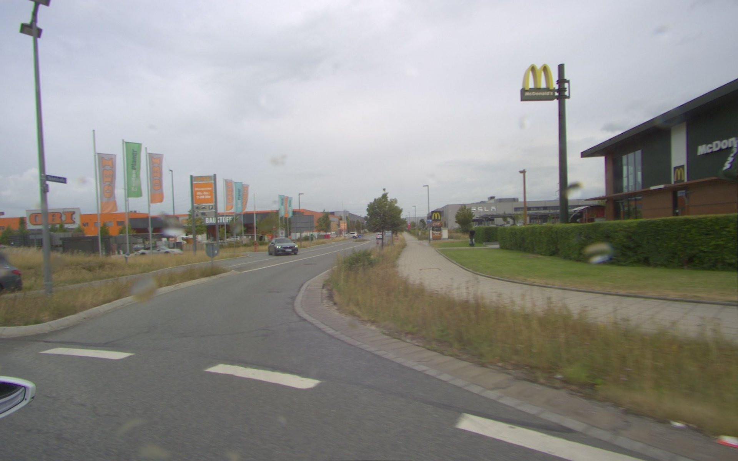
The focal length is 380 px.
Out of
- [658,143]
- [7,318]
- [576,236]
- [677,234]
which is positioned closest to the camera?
[7,318]

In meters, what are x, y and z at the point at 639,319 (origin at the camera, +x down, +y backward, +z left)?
(1.28, -6.12, -4.38)

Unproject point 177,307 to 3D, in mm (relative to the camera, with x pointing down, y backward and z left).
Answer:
(1585, -8843, 4513)

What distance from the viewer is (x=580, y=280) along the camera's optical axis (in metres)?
10.5

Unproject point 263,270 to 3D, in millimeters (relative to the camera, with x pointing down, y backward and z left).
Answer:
(1584, -19097, 5373)

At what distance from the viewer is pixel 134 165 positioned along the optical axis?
31.4m

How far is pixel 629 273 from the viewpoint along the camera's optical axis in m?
11.2

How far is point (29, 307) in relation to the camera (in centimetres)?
807

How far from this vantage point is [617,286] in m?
8.95

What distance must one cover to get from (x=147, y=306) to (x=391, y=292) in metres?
5.90

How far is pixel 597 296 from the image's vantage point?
322 inches

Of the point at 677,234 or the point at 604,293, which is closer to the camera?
the point at 604,293

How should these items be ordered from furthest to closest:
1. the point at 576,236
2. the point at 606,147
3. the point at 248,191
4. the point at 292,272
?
1. the point at 248,191
2. the point at 606,147
3. the point at 292,272
4. the point at 576,236

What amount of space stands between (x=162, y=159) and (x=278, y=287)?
93.3ft

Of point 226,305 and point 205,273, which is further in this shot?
point 205,273

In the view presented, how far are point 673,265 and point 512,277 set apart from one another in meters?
5.18

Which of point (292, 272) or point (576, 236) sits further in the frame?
point (292, 272)

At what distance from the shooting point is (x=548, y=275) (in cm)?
1177

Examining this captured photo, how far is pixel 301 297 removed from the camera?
34.6ft

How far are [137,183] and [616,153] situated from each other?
4597 centimetres

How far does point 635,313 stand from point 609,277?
459cm

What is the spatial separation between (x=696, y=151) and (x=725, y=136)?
9.09 feet

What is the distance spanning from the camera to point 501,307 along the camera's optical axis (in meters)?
6.76
